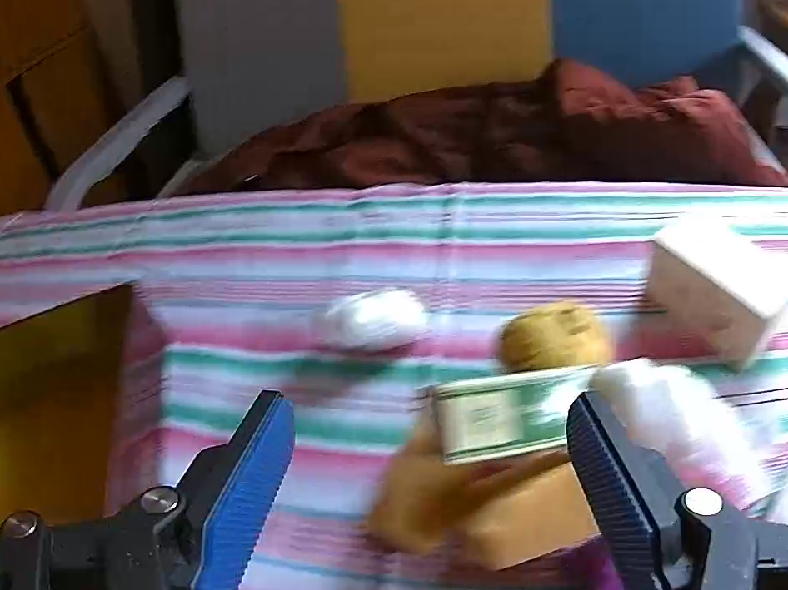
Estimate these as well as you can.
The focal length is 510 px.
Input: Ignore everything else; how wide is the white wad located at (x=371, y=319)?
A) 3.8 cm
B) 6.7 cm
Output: A) 3.8 cm
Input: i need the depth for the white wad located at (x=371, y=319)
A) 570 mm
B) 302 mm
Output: B) 302 mm
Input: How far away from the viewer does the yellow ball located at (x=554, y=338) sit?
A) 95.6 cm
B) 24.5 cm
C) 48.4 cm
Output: B) 24.5 cm
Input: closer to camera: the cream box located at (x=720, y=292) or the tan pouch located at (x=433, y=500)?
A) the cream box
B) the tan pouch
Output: B) the tan pouch
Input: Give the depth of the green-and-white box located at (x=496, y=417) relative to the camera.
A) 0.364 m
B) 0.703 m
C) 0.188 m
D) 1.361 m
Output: C) 0.188 m
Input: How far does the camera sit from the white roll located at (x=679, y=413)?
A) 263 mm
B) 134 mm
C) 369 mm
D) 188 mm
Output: D) 188 mm
